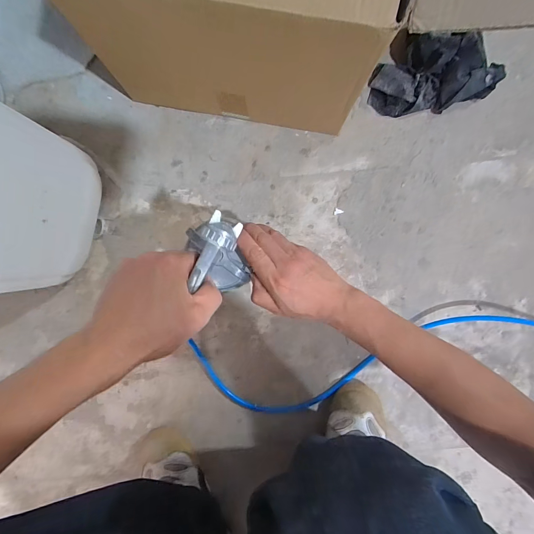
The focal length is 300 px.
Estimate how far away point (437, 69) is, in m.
0.460
